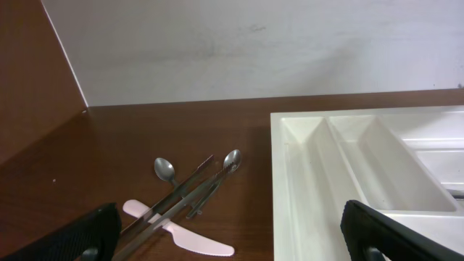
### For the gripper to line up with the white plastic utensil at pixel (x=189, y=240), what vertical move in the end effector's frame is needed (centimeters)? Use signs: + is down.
16.2

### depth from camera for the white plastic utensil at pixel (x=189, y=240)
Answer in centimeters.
27.3

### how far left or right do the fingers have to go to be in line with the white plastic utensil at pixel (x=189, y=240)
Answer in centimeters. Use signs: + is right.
-5.0

